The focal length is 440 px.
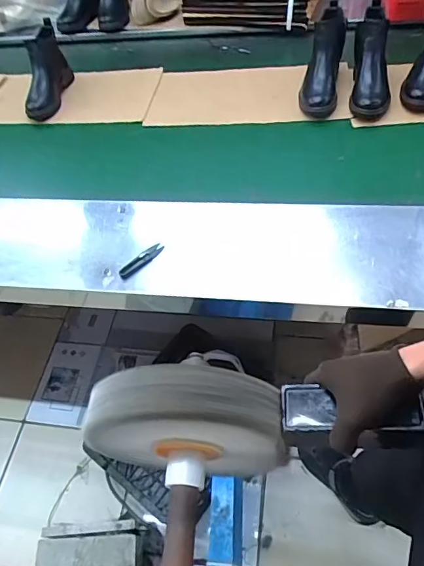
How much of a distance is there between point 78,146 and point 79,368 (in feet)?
2.48

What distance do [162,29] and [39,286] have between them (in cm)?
87.8

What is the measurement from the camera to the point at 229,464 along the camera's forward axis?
568mm

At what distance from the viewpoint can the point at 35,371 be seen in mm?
1488

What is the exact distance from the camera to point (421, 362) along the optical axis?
413 millimetres

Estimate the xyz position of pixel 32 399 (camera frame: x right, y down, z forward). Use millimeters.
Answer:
(-596, 385, 1444)

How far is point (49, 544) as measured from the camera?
892 millimetres

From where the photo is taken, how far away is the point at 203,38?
1244 millimetres

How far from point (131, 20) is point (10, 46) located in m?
0.38

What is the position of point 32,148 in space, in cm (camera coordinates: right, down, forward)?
(-46.2, -34.6, 112.0)

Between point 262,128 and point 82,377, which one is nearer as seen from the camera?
point 262,128

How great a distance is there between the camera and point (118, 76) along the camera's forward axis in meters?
1.16

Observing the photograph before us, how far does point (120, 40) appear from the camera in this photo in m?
1.27

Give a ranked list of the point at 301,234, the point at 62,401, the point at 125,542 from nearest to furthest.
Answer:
the point at 301,234 < the point at 125,542 < the point at 62,401

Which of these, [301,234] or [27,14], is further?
[27,14]

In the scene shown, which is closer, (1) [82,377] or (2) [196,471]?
(2) [196,471]

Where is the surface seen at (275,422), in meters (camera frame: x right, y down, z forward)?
(0.070, 0.153, 0.477)

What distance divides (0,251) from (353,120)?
0.81 metres

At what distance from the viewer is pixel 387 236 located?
77.4cm

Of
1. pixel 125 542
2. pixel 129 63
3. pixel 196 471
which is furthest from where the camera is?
pixel 129 63

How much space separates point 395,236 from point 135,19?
1037 mm

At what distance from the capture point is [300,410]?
1.600 ft

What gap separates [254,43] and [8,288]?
0.96 meters
